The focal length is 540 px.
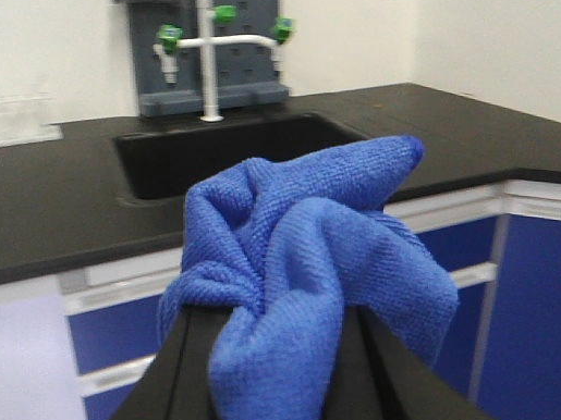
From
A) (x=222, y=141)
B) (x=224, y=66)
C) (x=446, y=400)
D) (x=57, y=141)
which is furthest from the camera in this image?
(x=224, y=66)

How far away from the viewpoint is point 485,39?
4.512 feet

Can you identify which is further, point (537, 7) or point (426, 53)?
point (426, 53)

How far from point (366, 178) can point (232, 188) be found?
0.03 m

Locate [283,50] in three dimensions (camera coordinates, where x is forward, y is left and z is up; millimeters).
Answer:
(1501, -9, 446)

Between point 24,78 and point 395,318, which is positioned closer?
point 395,318

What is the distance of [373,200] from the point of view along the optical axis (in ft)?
0.46

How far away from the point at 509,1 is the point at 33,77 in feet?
3.75

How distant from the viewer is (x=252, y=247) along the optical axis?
0.388ft

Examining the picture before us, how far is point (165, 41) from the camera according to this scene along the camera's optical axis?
103.2 cm

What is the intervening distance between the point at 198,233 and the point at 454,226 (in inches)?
37.71

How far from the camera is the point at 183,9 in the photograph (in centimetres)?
133.3

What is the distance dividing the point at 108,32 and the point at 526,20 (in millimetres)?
985

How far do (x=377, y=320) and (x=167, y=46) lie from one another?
102.3cm

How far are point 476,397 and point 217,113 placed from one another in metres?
0.91

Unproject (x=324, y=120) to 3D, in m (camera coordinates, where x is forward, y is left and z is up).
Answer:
(1.322, -0.106, 0.221)

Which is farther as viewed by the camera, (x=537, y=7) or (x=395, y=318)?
(x=537, y=7)

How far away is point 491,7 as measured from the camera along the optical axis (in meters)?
1.33

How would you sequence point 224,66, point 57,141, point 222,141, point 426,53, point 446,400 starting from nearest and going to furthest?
1. point 446,400
2. point 57,141
3. point 222,141
4. point 224,66
5. point 426,53

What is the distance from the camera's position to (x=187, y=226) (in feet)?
0.43

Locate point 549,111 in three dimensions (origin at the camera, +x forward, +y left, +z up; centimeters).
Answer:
(124.7, -61.3, 22.6)

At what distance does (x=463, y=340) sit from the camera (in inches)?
45.84

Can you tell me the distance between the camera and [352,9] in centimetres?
153.0
